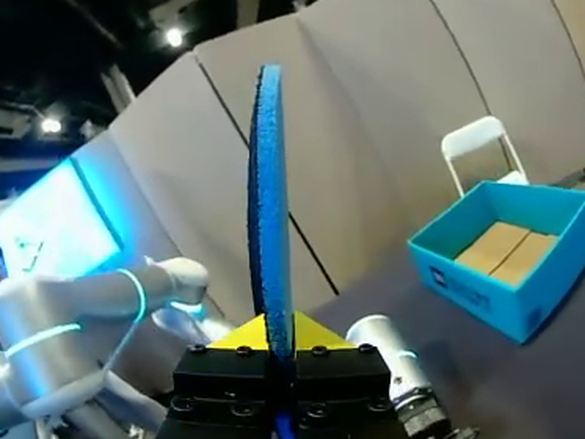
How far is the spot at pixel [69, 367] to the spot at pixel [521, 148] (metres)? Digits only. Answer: 2.38
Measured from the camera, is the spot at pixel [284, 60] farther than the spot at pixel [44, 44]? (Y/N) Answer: N.
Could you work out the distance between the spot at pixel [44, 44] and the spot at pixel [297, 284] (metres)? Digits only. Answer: 4.79
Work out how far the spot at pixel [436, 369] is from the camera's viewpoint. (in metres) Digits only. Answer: 0.56
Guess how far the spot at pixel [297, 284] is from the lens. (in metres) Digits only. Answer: 1.85
